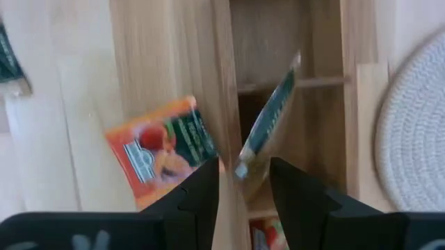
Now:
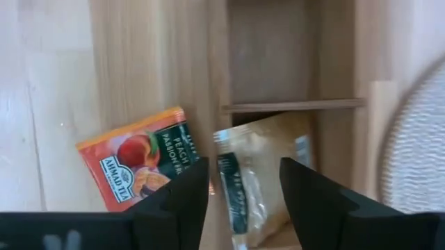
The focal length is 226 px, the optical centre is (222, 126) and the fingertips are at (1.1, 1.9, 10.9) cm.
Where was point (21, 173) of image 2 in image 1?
[56, 161]
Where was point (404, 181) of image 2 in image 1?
[396, 153]
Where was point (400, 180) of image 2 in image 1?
[393, 152]
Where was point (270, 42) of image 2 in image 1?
[268, 33]
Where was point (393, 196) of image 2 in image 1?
[387, 167]
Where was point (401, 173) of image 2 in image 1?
[394, 146]
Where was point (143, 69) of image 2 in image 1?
[158, 64]
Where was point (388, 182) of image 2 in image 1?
[382, 154]
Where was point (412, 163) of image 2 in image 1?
[403, 136]
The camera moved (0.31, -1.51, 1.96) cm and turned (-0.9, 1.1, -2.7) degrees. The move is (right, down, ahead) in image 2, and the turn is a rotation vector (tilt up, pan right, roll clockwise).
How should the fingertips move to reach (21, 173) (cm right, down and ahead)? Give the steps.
In image 1: (56, 161)
Lens distortion: small
Without the rotation = (56, 161) rotated by (0.9, -1.1, 2.7) degrees = (48, 150)
Disparity in x = 48 − 21 = 27 px
Pixels from centre = 48 − 222 = -174 px
Depth = (focal length × move right − pixels from centre × move ahead) / disparity = (226 × 0.31 − (-174) × 1.96) / 27 = (70.06 − (-341.04)) / 27 = 411.1 / 27 = 15.2 cm
Right of the camera ≈ -13.8 cm
Down from the camera ≈ 3.2 cm
Offset = (right, down, depth) − fingertips = (-13.8, 3.2, 15.2) − (1.1, 1.9, 10.9) = (-14.9, 1.3, 4.3) cm
Would the fingertips close on that exact spot? no
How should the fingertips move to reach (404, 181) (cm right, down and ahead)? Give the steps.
In image 1: (396, 153)
Lens distortion: small
Without the rotation = (396, 153) rotated by (0.9, -1.1, 2.7) degrees = (388, 157)
Disparity in y = 157 − 181 = -24 px
Pixels from centre = 157 − 126 = 31 px
Depth = (focal length × move down − pixels from centre × move ahead) / disparity = (226 × (-1.51) − 31 × 1.96) / (-24) = (-341.26 − 60.76) / (-24) = -402.02 / (-24) = 16.8 cm
Right of the camera ≈ 13.7 cm
Down from the camera ≈ 4.1 cm
Offset = (right, down, depth) − fingertips = (13.7, 4.1, 16.8) − (1.1, 1.9, 10.9) = (12.6, 2.2, 5.9) cm
Would the fingertips close on that exact spot? no
